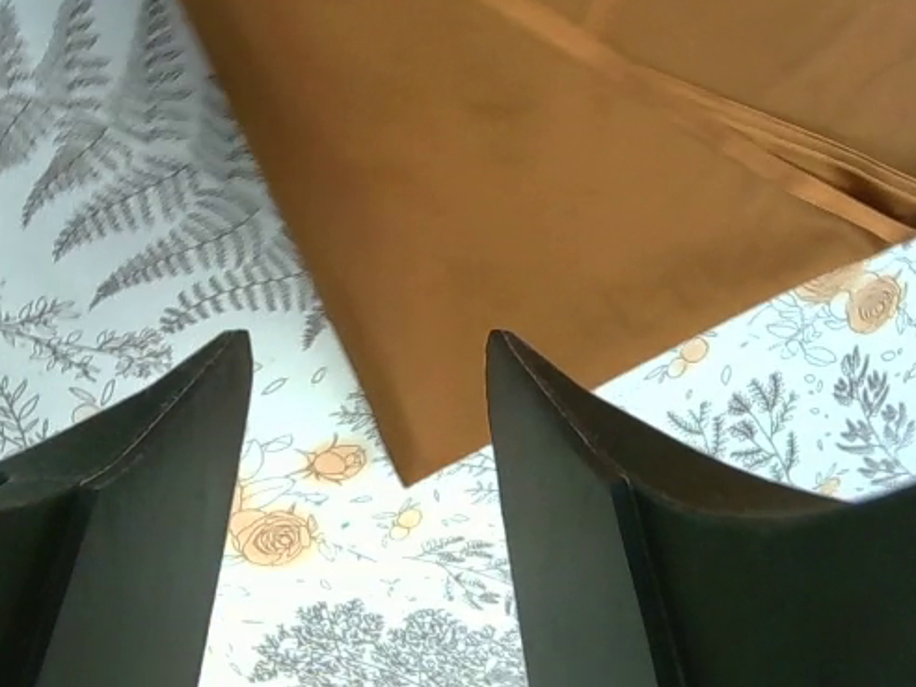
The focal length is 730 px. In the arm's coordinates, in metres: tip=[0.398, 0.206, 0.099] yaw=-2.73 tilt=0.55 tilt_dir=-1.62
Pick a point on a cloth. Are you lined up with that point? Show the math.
Cloth: pixel (585, 75)
Where the gripper would land: (303, 228)
Error right in the image ≈ 0.087 m
Error up in the image ≈ 0.040 m
Image right, in the arm's axes = (cos(yaw), sin(yaw)) = (cos(-2.73), sin(-2.73)) = (-0.916, -0.400)
Image up, in the arm's axes = (-sin(yaw), cos(yaw)) = (0.400, -0.916)
Move = error right * image right + error up * image up = 0.087 * (-0.916, -0.400) + 0.040 * (0.400, -0.916) = (-0.064, -0.071) m
Target = tip + move = (0.398, 0.206) + (-0.064, -0.071) = (0.334, 0.135) m
Length of the move = sqrt((-0.064)^2 + (-0.071)^2) = 0.096 m
Lined up (within 0.02 m)? 0.096 >= 0.02, so no
